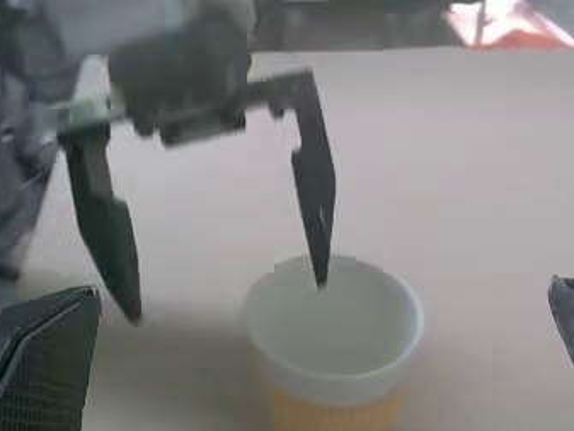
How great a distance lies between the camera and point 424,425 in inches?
12.91

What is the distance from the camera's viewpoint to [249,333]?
0.271m

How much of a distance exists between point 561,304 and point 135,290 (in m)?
0.192

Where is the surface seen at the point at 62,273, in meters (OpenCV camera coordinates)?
(-0.138, 0.036, 0.407)

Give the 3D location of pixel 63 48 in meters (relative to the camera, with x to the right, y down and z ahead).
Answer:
(-0.061, -0.045, 0.184)

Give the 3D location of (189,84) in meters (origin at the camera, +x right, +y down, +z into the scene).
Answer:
(-0.034, -0.045, 0.236)

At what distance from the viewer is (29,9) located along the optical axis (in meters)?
0.179

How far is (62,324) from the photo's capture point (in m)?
0.084

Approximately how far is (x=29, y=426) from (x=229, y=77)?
18.0 centimetres

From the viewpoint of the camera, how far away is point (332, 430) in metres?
0.273

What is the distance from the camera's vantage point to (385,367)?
9.95 inches

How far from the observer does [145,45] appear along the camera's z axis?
0.612 feet

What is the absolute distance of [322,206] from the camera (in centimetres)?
26.4

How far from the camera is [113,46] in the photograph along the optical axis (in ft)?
0.603

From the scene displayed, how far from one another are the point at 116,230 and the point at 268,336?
7.7 cm

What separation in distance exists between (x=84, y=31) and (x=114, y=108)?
0.066 metres
